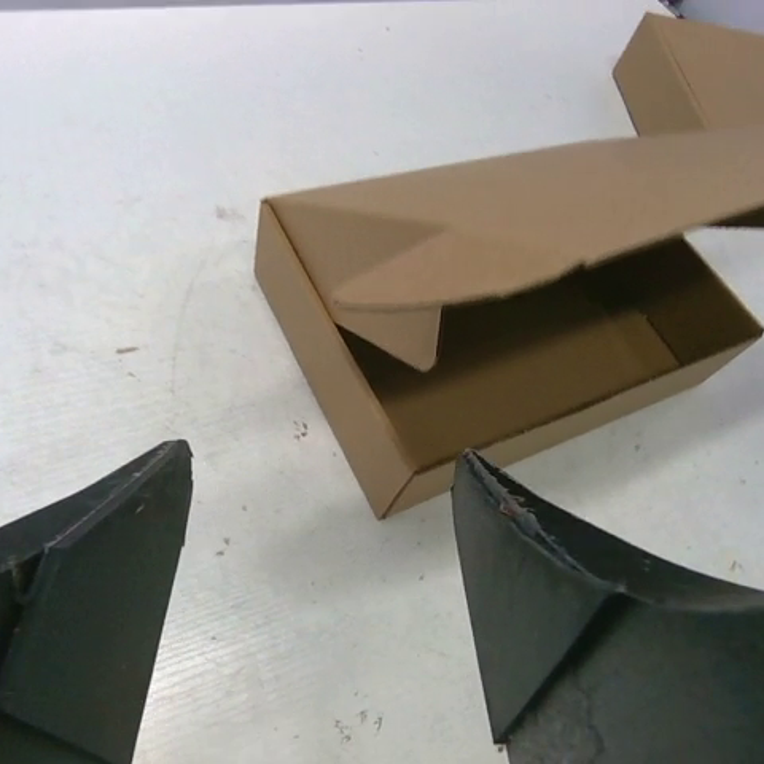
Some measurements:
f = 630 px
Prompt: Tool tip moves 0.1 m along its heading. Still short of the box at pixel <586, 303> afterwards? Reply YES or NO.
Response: YES.

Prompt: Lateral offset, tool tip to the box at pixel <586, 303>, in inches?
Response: 7.0 to the right

